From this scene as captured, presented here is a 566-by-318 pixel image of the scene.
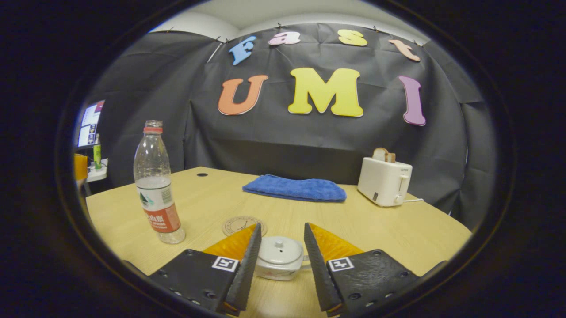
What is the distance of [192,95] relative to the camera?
2.539ft

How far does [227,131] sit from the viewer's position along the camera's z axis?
74.0cm

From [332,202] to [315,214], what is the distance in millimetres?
115

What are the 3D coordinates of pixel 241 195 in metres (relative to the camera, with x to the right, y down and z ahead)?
(-0.145, 0.126, 0.440)

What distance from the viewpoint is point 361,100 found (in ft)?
1.777

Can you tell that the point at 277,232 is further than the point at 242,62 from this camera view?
No

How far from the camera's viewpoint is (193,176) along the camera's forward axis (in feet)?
1.884

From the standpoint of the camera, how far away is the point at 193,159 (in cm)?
81.1

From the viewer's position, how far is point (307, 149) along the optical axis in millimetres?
640

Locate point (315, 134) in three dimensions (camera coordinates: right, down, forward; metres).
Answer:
(0.135, -0.143, 0.628)

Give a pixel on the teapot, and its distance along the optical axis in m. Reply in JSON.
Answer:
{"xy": [280, 261], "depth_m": 0.114}

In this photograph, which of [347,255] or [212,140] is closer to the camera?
[347,255]

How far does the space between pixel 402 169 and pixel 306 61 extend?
0.777 meters

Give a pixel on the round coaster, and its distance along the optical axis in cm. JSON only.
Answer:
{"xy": [242, 225], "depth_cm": 26.5}

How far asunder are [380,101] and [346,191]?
0.510 meters

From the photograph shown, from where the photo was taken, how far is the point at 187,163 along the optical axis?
798mm

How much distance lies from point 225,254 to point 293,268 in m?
0.079

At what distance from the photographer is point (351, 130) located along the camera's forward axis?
0.577m

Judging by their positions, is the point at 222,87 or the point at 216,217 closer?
the point at 216,217
